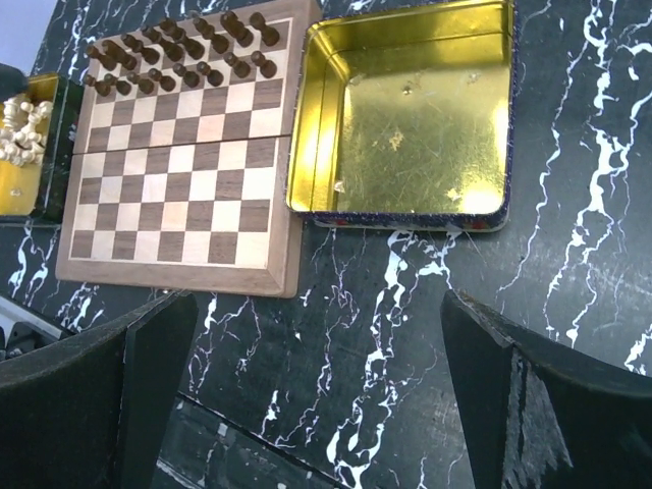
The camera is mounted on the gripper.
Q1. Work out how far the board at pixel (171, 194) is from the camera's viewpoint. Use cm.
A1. 44.6cm.

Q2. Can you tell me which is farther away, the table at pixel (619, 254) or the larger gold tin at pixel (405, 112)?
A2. The larger gold tin.

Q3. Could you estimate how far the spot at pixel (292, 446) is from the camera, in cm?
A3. 38.0cm.

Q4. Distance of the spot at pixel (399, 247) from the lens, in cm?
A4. 37.2cm.

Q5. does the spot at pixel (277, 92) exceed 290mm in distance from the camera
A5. Yes.

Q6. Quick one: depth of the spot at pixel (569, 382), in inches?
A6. 2.7in.

